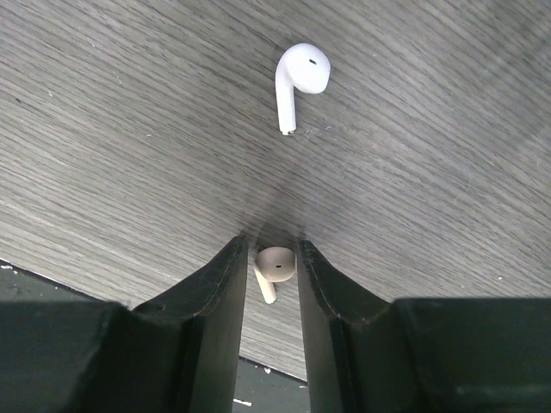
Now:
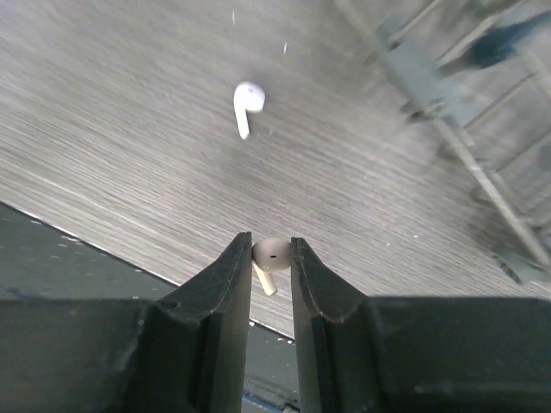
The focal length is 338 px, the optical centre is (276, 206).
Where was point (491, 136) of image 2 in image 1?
out of view
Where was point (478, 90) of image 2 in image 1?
out of view
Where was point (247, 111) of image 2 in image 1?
[296, 91]
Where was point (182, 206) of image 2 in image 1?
[179, 229]
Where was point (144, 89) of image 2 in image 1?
[115, 37]
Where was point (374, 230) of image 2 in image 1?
[448, 269]
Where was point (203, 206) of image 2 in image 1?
[211, 230]
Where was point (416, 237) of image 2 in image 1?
[499, 279]
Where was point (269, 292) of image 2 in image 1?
moved
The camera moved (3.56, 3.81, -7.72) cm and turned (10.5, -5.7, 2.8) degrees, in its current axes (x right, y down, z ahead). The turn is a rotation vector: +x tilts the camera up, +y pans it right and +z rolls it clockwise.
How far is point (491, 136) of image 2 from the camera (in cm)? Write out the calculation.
Match in image 1: out of view, so can't triangulate
Estimated depth ~ 20.3 cm
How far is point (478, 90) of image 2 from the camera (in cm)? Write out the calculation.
Match in image 1: out of view, so can't triangulate
Estimated depth ~ 19.7 cm
